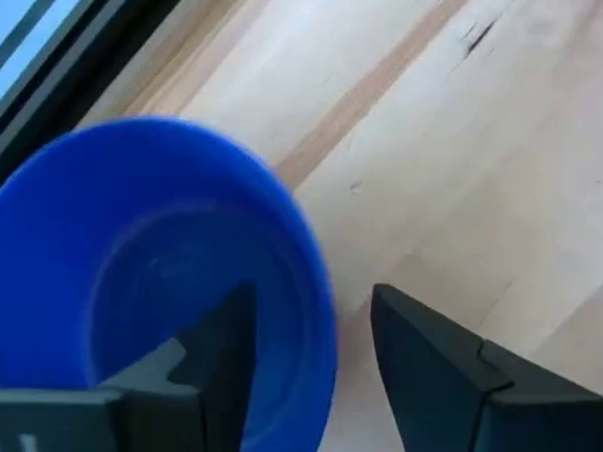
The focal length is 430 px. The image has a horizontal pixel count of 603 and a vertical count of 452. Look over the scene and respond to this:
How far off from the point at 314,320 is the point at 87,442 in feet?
0.358

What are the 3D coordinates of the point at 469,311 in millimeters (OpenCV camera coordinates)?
(50, 26, 130)

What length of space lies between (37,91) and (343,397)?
0.173 m

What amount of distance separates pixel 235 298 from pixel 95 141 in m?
0.069

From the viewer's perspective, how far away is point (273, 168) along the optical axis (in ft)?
0.513

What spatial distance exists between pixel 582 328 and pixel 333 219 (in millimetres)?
79

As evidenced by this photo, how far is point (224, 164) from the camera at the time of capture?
0.408 ft

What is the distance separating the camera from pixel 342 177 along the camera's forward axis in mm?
148

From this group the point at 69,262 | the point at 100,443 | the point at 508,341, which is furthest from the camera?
the point at 69,262

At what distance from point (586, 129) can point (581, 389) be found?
0.318ft

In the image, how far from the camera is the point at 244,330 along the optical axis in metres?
0.083

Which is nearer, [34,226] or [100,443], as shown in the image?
[100,443]

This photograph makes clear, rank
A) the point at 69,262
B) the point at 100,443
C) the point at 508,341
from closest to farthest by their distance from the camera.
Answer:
the point at 100,443
the point at 508,341
the point at 69,262

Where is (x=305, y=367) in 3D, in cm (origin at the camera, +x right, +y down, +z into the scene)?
(0.1, 4.6, 14.0)

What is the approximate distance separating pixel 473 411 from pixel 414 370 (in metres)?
0.018

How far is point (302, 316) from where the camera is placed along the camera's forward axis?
143 millimetres

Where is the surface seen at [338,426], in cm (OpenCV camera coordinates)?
(1.2, 6.3, 13.4)

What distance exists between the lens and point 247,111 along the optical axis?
16.3 cm

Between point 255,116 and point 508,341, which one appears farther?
point 255,116

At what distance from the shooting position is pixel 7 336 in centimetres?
13.1

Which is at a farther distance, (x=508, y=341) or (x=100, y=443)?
(x=508, y=341)

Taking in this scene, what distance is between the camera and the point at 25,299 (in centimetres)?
13.6

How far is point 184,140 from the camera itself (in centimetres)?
12.1
